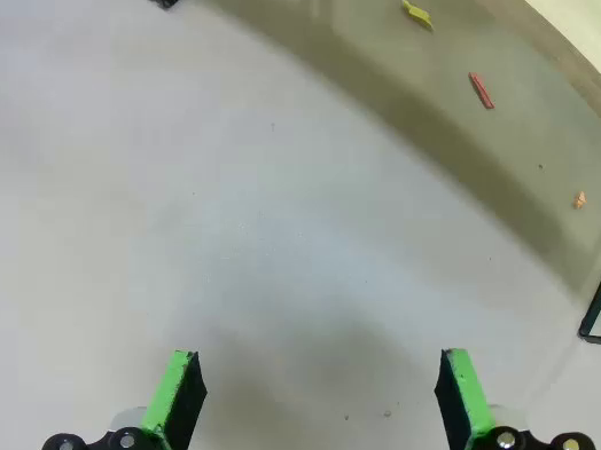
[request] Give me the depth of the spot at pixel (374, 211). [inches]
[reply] About 9.9 inches from the camera.
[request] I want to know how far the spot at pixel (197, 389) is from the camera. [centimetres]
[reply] I'd estimate 12.4 centimetres.
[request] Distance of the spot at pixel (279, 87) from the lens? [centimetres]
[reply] 25.6 centimetres.
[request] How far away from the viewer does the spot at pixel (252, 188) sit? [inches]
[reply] It's about 9.7 inches away.
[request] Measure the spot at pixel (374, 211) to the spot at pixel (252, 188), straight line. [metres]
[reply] Just about 0.076 metres.
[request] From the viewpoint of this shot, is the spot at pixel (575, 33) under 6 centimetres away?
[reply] No
